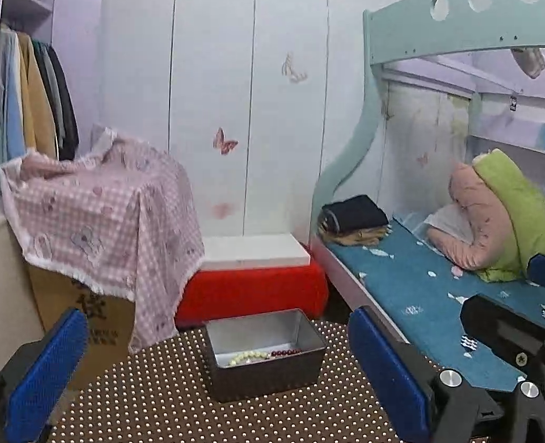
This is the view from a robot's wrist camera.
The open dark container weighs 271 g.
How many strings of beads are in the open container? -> Two
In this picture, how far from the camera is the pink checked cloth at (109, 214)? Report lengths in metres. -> 0.81m
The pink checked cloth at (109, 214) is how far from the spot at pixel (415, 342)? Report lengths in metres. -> 1.00m
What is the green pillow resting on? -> The green pillow is on the bed, against the pink one.
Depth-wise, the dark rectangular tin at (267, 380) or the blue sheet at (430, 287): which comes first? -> the dark rectangular tin
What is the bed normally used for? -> Sleeping
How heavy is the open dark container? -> 271 g
